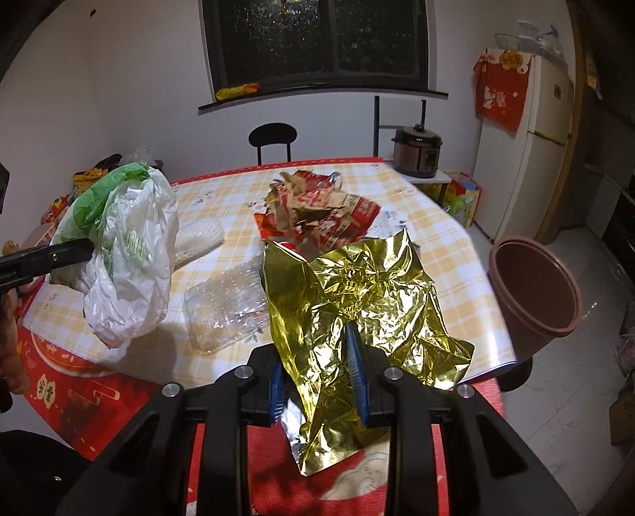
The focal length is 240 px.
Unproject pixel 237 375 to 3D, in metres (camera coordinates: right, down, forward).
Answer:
(-0.027, 0.039, 0.076)

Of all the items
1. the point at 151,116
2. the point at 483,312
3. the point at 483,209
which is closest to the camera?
the point at 483,312

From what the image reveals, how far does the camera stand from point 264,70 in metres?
1.116

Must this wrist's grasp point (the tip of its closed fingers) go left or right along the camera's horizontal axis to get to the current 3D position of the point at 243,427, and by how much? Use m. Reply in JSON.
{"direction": "left", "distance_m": 0.022}

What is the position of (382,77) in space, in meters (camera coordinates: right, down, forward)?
(0.442, -1.231, 1.230)

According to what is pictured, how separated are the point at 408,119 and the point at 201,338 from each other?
165.9cm

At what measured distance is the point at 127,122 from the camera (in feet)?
3.339

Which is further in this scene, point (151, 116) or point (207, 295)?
point (151, 116)

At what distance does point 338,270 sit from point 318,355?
0.058 meters

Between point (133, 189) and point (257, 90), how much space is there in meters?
1.391

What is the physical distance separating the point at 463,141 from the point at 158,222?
1991mm

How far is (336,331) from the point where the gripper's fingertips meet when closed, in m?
0.017

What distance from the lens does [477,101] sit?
1153 millimetres

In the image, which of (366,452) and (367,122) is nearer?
(366,452)

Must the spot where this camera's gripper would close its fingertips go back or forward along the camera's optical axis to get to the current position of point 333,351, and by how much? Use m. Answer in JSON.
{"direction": "back", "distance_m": 0.020}

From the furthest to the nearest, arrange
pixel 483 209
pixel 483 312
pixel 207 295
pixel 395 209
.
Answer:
1. pixel 483 209
2. pixel 395 209
3. pixel 207 295
4. pixel 483 312

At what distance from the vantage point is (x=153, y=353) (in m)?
0.269

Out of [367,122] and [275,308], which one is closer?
[275,308]

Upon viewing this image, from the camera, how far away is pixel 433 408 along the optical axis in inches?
2.48

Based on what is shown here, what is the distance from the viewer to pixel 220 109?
1.150m

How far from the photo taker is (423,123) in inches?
52.65

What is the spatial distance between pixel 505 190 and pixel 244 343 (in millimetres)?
1686

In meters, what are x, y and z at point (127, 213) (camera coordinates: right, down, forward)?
(-0.122, -0.033, 0.121)

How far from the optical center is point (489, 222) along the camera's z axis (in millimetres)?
1407

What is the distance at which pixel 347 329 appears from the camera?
0.111 meters

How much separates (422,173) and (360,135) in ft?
1.571

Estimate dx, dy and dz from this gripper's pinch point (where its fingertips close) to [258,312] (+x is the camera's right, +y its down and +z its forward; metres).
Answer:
(-0.076, 0.026, 0.182)
